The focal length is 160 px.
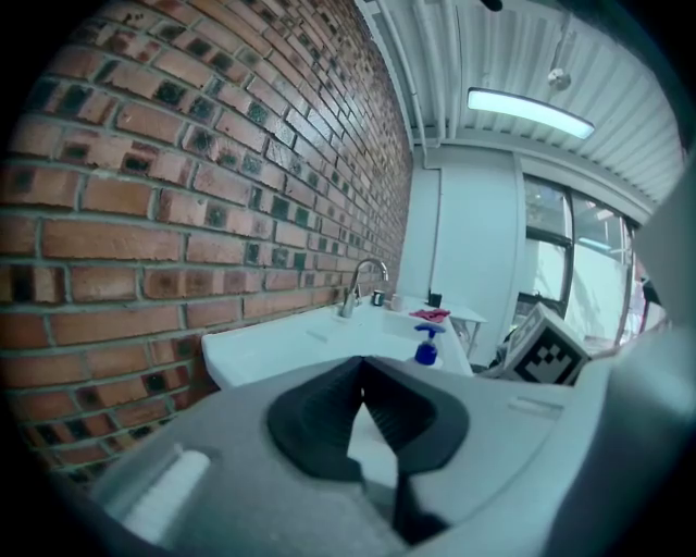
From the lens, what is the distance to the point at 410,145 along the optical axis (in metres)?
1.510

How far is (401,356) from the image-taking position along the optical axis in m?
0.653

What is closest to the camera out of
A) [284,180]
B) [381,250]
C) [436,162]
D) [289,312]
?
[284,180]

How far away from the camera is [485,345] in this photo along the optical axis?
1.539 m

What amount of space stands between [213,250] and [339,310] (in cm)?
50.7

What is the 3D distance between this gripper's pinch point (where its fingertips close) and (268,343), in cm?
33.7

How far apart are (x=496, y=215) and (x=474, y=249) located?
1.648 ft

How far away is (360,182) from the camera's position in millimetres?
691

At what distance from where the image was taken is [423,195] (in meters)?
1.757

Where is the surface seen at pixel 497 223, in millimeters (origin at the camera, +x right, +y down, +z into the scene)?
(1619, -599, 1478)

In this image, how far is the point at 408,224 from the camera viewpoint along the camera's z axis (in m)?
1.831

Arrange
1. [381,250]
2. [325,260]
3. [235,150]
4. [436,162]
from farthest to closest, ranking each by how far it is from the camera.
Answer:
[436,162] > [381,250] > [325,260] > [235,150]

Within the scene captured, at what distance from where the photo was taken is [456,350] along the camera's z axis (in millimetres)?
439

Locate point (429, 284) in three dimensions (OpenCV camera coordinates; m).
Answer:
(0.839, 0.098, 1.780)

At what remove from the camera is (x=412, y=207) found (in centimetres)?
180.5

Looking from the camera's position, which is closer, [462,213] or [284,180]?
[284,180]

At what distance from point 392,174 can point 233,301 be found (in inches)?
48.78

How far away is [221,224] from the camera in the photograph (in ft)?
0.818

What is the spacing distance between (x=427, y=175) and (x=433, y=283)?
1.311 m

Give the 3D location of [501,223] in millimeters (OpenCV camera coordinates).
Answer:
(1674, -601, 1459)

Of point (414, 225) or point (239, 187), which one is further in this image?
point (414, 225)

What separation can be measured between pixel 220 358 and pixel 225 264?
181 mm

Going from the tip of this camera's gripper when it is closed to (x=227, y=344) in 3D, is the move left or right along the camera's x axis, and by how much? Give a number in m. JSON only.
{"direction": "left", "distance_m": 0.266}

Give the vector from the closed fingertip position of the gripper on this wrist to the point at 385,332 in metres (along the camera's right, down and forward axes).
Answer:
(0.155, 0.255, 0.748)

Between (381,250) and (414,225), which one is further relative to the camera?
(414,225)

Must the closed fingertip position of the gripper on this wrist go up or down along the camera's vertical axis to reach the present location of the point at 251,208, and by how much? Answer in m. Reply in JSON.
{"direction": "up", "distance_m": 0.197}

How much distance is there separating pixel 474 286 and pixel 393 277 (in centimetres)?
95.2
